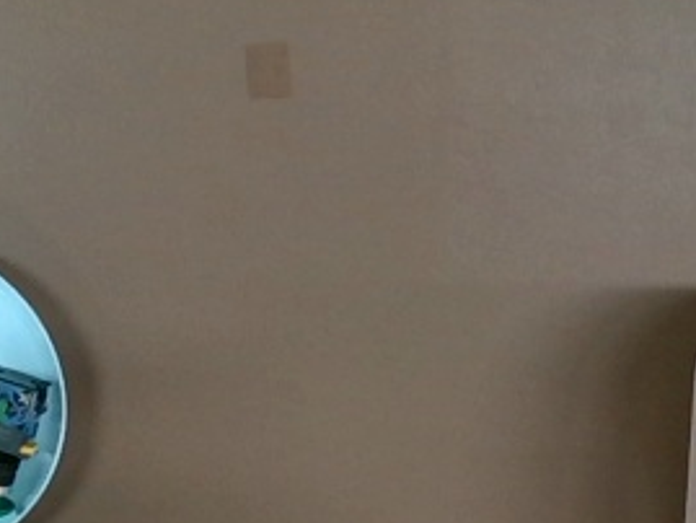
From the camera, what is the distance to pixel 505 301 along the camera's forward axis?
1.857ft

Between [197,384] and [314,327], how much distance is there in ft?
0.24

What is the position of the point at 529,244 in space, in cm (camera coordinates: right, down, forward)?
(10.2, -0.9, 56.4)

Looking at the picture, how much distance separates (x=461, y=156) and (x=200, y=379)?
19.4 cm

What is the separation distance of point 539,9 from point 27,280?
1.058 feet

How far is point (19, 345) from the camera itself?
570 millimetres

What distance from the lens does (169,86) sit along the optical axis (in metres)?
0.57

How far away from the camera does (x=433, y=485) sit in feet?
1.88

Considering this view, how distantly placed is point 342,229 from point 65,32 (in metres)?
0.18

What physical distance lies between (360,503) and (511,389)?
109 millimetres

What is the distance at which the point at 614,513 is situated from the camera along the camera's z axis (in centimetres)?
57.0

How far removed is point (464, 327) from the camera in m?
0.57

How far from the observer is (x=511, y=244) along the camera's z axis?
56.4 cm

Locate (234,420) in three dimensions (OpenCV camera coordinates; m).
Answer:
(-0.065, 0.092, 0.574)

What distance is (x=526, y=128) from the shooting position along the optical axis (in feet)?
1.84

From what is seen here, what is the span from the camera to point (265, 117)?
0.56 metres

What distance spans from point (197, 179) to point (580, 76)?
0.719 feet

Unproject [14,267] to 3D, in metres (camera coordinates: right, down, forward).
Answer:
(-0.188, 0.004, 0.573)
